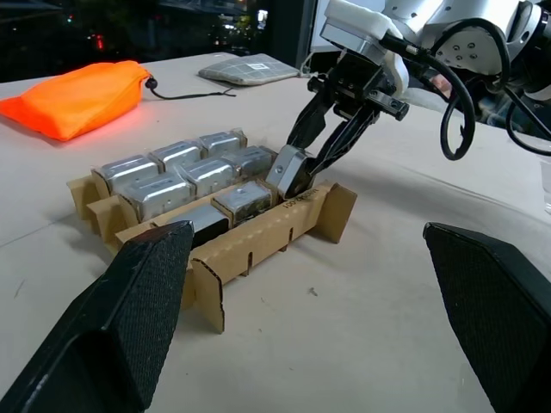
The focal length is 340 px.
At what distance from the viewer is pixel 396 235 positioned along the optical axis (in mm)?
309

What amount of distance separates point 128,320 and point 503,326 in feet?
0.241

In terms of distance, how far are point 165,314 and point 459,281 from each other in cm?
7.1

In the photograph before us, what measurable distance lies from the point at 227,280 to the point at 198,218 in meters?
0.046

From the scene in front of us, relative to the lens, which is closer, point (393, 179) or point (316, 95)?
point (316, 95)

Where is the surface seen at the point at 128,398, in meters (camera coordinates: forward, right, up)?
(0.065, -0.029, -0.037)

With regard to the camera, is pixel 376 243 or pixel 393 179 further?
pixel 393 179

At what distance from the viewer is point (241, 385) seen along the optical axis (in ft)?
0.584

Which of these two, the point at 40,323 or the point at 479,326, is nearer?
the point at 479,326

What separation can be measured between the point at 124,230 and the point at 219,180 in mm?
82

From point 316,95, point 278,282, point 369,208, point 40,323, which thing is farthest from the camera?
point 369,208

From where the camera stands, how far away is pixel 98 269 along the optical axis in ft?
0.758

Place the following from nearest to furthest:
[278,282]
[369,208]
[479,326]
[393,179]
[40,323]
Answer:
[479,326], [40,323], [278,282], [369,208], [393,179]

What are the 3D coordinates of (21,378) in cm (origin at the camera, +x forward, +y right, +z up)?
(5.2, -3.9, -2.6)

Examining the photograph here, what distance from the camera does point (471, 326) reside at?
0.078 metres

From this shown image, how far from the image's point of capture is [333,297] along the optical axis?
239mm

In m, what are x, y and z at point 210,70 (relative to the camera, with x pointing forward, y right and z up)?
(0.658, -0.129, 0.271)

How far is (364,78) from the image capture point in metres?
0.259

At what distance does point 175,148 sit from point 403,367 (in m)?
0.243

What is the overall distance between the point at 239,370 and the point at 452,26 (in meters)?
0.283

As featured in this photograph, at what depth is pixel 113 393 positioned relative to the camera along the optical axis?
2.47 inches

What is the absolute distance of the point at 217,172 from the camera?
275 millimetres

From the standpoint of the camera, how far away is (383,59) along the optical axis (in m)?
0.251
